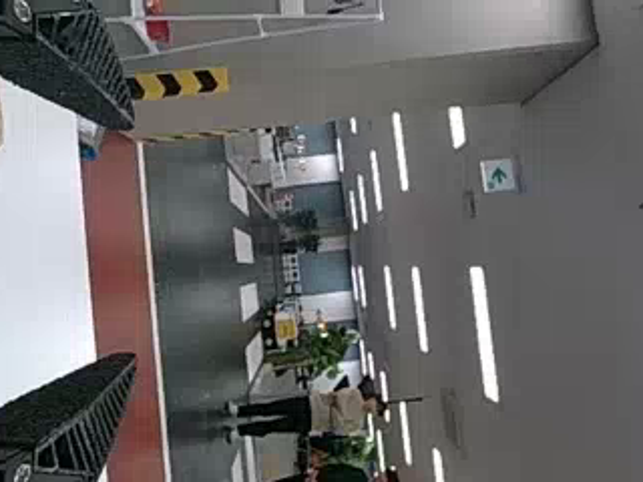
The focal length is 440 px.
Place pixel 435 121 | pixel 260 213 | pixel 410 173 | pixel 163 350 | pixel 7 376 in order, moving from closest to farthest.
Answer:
pixel 7 376
pixel 163 350
pixel 435 121
pixel 410 173
pixel 260 213

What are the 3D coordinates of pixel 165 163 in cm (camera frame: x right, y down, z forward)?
(-137.1, -68.1, 379.2)

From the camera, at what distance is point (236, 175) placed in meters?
7.760

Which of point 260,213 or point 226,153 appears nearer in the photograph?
point 226,153

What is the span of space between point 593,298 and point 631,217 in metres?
0.578

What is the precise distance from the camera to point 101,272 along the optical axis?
241.7 centimetres

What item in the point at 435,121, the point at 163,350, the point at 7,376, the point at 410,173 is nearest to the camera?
the point at 7,376

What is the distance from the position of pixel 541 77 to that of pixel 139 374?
3103 mm

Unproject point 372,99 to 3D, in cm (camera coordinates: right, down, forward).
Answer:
(31.4, -87.6, 269.8)

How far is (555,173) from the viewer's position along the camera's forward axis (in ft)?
9.111

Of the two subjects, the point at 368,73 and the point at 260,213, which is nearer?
the point at 368,73

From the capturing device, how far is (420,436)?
7.416 m

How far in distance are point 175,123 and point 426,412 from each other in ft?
19.503

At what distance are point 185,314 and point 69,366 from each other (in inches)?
138.52

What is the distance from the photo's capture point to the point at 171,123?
271.9 cm

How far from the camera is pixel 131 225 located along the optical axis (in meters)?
2.900

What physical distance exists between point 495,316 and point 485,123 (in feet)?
5.604

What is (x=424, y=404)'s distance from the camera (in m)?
6.928

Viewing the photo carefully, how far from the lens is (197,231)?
183.02 inches

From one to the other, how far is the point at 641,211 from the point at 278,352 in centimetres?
757.4

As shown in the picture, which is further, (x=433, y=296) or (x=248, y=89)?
(x=433, y=296)

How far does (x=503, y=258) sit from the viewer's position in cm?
365.8

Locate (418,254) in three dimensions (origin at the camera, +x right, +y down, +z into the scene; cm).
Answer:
(141.4, 19.0, 640.4)
